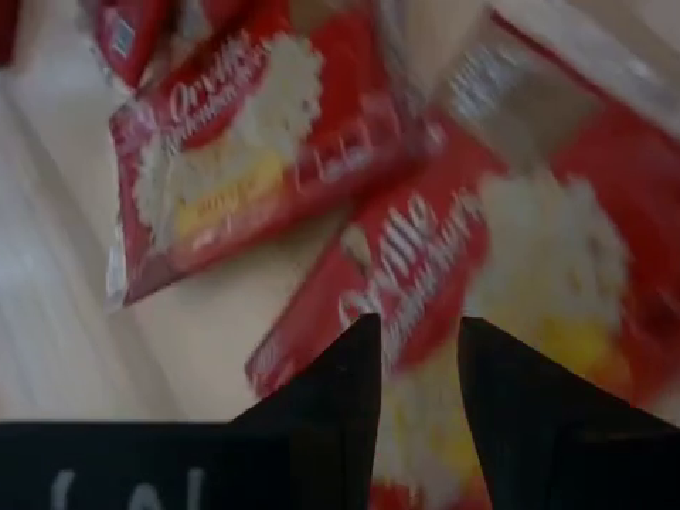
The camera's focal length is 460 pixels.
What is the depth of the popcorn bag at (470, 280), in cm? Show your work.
Actual span: about 9.7 cm
Edges: (363, 207), (644, 401)
Apparent span = sqrt((644 - 363)^2 + (401 - 207)^2) = 341 px
Distance from the camera = focal length * actual span / apparent span = 460 * 9.7 / 341 = 13.1 cm
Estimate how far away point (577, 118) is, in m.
0.125
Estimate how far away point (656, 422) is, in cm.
5.9
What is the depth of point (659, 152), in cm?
11.6
